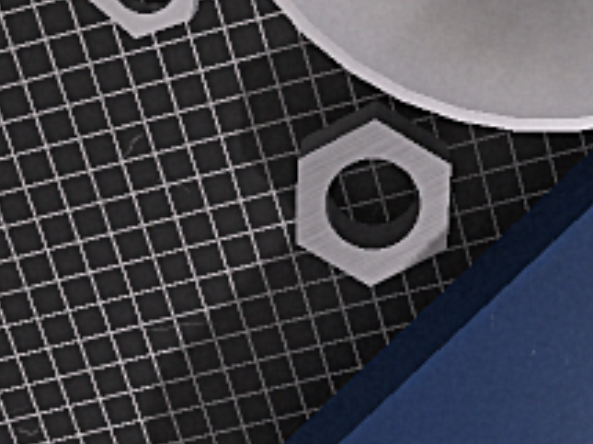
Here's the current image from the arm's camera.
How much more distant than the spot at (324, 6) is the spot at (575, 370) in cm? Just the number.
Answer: 5.6
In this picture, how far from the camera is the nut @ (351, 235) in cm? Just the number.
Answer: 39.8
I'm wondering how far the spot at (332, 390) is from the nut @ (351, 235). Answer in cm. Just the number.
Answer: 5.2
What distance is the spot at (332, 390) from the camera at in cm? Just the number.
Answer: 42.7
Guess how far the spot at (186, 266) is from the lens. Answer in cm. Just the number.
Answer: 41.8
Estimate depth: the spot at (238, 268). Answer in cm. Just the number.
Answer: 41.7
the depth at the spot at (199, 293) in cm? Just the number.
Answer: 42.0
